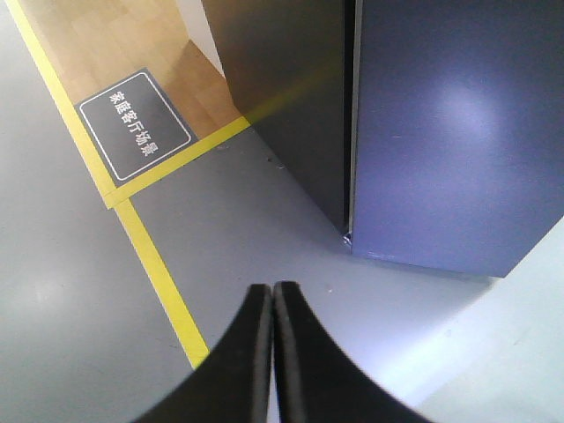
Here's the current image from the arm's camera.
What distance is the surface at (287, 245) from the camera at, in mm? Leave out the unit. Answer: 1189
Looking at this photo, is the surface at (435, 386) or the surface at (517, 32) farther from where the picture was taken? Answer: surface at (435, 386)
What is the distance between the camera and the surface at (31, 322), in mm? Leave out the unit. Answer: 1211
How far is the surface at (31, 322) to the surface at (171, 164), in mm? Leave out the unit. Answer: 594
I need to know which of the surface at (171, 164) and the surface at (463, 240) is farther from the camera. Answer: surface at (171, 164)
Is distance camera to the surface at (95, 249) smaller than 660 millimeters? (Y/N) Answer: N
